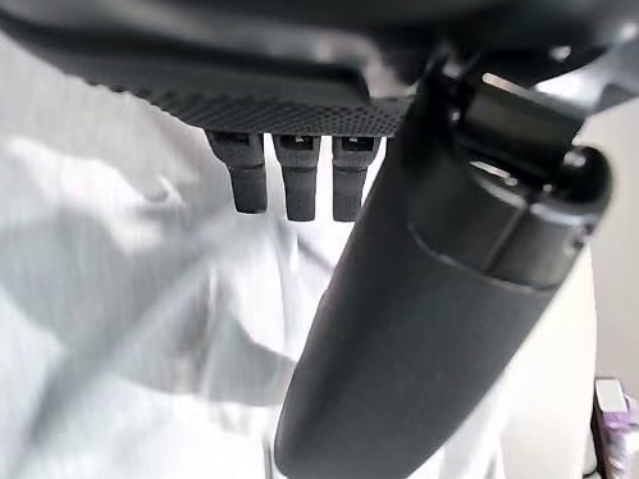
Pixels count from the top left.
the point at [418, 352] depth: 65 millimeters
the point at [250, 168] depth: 134 millimeters
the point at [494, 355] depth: 63 millimeters
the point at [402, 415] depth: 77 millimeters
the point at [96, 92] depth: 203 millimeters
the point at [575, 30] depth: 46 millimeters
